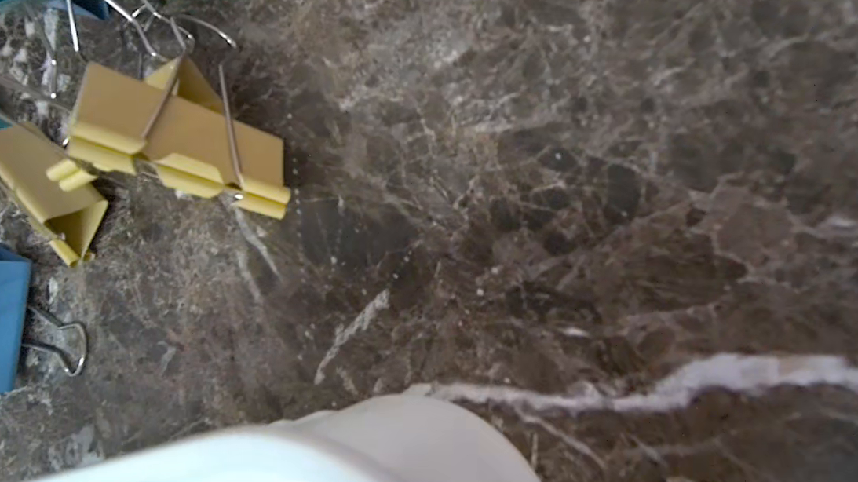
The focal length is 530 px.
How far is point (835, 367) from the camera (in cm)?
11.5
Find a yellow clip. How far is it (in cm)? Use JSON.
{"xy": [67, 213], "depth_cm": 17.9}
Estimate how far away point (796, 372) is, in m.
0.117
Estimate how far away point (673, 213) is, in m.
0.125
